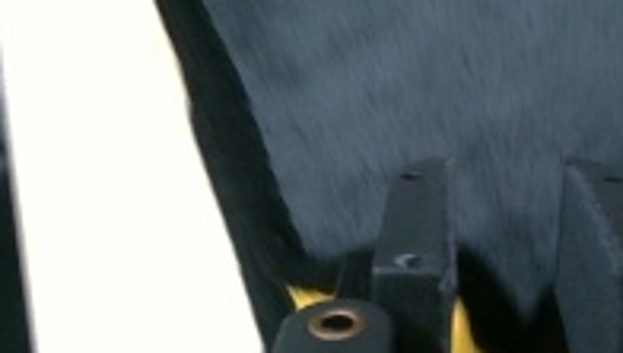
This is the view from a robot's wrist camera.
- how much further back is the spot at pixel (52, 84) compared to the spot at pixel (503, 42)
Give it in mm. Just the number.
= 67
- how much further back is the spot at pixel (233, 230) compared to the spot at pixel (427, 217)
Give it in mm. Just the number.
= 84
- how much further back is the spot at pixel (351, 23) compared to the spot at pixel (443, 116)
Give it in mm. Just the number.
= 25
